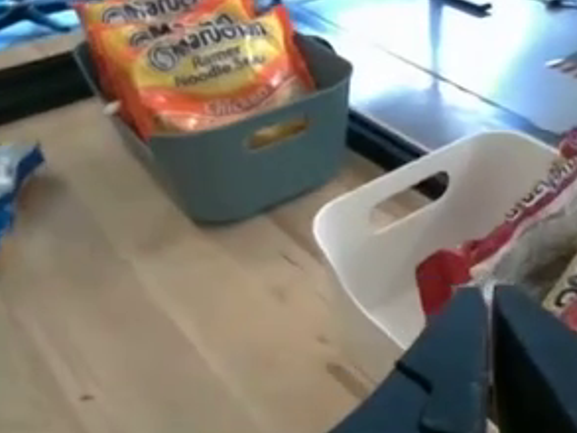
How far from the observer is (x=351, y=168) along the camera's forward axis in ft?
1.586

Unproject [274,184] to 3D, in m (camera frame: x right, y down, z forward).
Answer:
(-0.007, -0.022, 0.439)

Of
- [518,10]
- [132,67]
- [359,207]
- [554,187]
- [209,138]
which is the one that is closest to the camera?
[554,187]

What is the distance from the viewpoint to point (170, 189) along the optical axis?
0.456 meters

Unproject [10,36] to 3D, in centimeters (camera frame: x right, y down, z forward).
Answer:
(-118.7, -79.4, 309.7)

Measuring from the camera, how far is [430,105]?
2.291 metres

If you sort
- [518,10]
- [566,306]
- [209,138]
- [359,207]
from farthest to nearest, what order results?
[518,10] > [209,138] > [359,207] > [566,306]

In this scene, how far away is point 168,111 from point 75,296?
131 mm

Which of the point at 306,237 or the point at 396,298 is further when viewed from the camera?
the point at 306,237

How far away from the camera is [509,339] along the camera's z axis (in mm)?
81

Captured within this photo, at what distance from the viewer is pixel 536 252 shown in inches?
10.40

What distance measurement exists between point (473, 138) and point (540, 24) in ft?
9.220

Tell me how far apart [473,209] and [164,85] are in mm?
226

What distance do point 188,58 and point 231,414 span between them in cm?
24.3

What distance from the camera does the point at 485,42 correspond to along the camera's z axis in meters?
2.700

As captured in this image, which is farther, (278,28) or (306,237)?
(278,28)

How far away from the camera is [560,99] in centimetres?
220.0

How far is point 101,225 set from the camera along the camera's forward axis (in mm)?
468

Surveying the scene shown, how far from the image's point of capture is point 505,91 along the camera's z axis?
2.307 m

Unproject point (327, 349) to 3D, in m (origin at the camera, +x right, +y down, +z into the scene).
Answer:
(0.022, 0.071, 0.346)

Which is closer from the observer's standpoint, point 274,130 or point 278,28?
point 274,130

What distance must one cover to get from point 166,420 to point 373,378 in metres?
0.101

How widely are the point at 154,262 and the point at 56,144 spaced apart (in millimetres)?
197
